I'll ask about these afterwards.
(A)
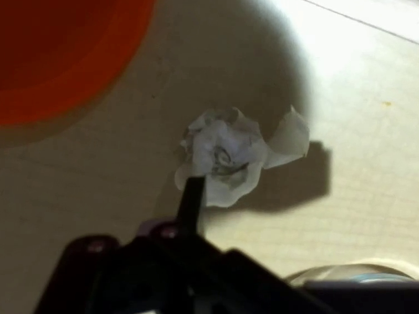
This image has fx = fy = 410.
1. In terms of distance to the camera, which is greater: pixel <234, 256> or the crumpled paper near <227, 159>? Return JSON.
{"estimate": "crumpled paper near <227, 159>"}
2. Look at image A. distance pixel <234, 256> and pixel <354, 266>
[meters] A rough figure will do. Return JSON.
{"estimate_m": 0.18}
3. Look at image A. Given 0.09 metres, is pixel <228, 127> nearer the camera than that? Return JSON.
{"estimate": false}
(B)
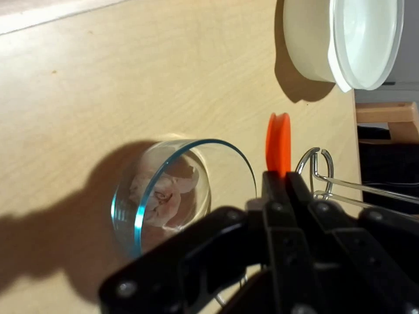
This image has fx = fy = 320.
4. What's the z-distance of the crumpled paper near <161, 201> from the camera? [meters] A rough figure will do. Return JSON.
{"estimate_m": 0.31}
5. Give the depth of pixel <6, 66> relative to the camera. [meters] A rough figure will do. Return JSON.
{"estimate_m": 0.25}
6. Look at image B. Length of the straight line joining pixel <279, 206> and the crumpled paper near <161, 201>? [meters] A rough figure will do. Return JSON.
{"estimate_m": 0.20}
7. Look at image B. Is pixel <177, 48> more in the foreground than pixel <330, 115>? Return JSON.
{"estimate": true}
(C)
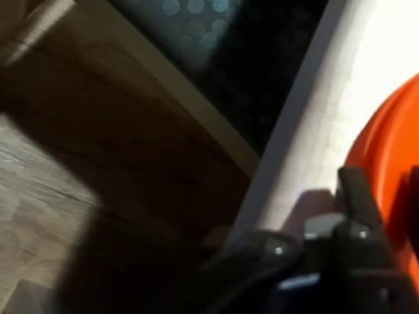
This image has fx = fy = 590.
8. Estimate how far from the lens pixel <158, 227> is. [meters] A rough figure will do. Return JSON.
{"estimate_m": 1.00}
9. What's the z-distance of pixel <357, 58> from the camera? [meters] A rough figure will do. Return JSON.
{"estimate_m": 0.20}
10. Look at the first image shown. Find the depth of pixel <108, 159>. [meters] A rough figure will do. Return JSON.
{"estimate_m": 0.22}
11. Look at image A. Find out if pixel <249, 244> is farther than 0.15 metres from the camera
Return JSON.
{"estimate": true}
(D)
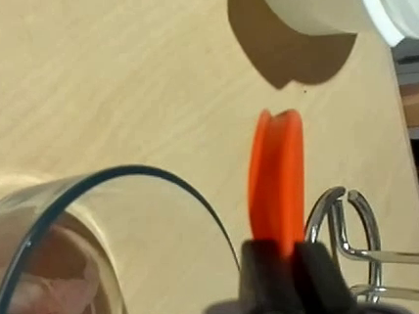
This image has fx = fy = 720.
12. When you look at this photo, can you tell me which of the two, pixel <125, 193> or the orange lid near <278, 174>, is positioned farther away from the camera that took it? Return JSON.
{"estimate": "pixel <125, 193>"}
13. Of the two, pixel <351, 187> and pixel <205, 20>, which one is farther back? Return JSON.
{"estimate": "pixel <351, 187>"}
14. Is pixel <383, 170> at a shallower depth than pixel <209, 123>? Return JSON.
{"estimate": false}
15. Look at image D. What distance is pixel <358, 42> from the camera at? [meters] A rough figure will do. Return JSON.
{"estimate_m": 0.63}
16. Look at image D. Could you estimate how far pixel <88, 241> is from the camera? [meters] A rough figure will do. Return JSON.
{"estimate_m": 0.35}
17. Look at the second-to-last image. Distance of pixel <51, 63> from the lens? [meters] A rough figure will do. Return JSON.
{"estimate_m": 0.96}
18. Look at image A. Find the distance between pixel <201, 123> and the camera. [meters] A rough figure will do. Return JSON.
{"estimate_m": 0.22}
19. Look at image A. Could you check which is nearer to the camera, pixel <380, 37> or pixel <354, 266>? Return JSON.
{"estimate": "pixel <380, 37>"}
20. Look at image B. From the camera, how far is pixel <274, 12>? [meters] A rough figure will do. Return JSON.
{"estimate_m": 0.45}
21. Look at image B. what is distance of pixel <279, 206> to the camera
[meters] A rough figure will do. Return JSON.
{"estimate_m": 0.13}
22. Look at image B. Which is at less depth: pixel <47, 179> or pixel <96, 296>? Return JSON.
{"estimate": "pixel <96, 296>"}
